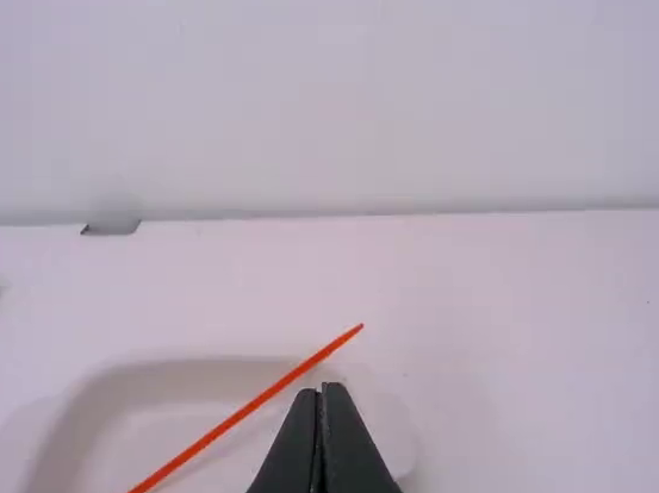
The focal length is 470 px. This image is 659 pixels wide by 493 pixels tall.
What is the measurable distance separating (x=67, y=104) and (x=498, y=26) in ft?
1.601

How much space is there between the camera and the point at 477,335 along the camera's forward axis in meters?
0.397

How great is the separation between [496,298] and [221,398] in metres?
0.263

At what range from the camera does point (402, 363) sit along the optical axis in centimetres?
37.1

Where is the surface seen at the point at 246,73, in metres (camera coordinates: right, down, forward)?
(-0.093, -0.193, 0.514)

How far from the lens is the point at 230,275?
475mm

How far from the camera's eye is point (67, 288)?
1.495 feet

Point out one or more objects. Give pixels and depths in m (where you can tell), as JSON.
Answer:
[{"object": "tie", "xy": [236, 419]}, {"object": "dish", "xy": [49, 419], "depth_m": 0.274}]

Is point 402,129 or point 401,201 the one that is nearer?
point 402,129

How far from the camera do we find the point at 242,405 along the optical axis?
333 millimetres

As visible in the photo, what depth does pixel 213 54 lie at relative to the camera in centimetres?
50.3

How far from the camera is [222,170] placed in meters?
0.568

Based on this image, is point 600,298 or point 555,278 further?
point 555,278

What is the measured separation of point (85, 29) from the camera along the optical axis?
0.485 meters

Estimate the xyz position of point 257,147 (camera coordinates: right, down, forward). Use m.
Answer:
(-0.085, -0.119, 0.555)

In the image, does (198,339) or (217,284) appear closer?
(198,339)

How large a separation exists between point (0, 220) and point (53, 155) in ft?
0.412

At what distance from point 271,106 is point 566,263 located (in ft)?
1.193
